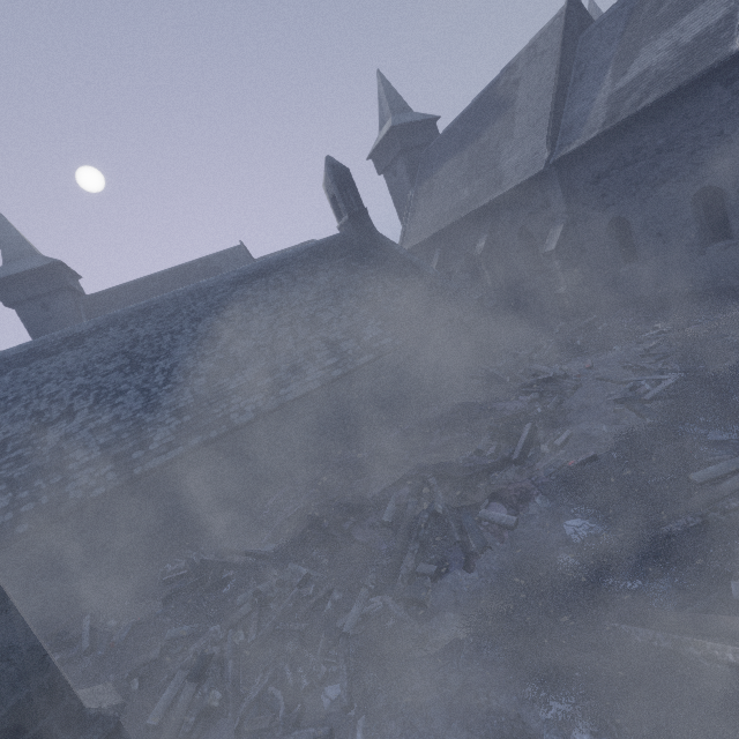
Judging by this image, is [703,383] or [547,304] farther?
[547,304]

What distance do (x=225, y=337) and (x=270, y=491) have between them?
6705 mm

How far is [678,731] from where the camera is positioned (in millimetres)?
3518

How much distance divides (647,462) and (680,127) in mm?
11754

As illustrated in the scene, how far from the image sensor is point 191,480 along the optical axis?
1248 centimetres

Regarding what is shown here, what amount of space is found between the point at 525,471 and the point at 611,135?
43.3ft

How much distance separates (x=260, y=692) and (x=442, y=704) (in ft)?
9.63

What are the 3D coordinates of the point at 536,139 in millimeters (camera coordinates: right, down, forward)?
(7394, -10209, 16375)

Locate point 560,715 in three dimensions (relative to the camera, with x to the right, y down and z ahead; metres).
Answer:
(2.11, 3.81, 4.07)

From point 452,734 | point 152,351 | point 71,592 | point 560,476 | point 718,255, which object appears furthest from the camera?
point 152,351

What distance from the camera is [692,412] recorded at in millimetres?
7902

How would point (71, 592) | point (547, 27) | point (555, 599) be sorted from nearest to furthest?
point (555, 599), point (71, 592), point (547, 27)

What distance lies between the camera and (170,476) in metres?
12.2

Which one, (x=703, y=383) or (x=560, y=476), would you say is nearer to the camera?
(x=560, y=476)

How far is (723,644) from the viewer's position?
370cm

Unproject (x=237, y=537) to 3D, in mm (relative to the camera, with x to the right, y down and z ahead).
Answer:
(-3902, 4959, 10906)

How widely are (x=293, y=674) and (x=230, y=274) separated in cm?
1733

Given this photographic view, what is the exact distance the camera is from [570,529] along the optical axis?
21.3ft

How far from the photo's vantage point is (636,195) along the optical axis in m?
13.7

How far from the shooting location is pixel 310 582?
761cm

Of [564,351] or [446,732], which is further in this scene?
[564,351]

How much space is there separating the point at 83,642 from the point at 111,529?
3.47 metres

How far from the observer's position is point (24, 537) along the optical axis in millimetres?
10648
